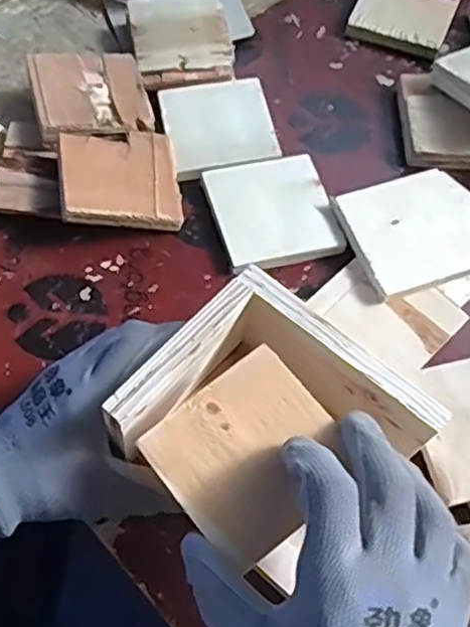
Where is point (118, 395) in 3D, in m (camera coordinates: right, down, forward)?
(-0.064, 0.045, 0.352)

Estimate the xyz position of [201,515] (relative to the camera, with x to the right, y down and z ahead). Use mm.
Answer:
(-18, 105, 336)

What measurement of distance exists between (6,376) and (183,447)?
0.550 feet

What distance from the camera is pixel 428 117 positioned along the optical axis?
22.37 inches

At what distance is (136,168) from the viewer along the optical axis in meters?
0.511

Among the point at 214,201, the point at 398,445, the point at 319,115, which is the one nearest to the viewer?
the point at 398,445

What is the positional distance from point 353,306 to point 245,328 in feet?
0.360

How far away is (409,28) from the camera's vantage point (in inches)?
24.75

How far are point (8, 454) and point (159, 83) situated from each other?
13.66 inches

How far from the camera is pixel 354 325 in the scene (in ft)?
1.589

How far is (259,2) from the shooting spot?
0.652 m

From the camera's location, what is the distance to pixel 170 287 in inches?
19.49

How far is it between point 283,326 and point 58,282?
179 mm

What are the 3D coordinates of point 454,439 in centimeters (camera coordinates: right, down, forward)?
(14.0, 8.2, 43.5)

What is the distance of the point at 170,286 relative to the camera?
1.626 feet

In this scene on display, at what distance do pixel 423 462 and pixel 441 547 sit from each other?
0.129 m

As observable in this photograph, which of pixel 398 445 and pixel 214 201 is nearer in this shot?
pixel 398 445

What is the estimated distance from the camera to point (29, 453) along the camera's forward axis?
14.50 inches

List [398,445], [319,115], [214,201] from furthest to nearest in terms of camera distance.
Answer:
1. [319,115]
2. [214,201]
3. [398,445]

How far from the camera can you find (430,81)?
0.590 meters

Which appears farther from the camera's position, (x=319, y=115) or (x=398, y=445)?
(x=319, y=115)

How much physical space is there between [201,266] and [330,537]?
0.270 metres
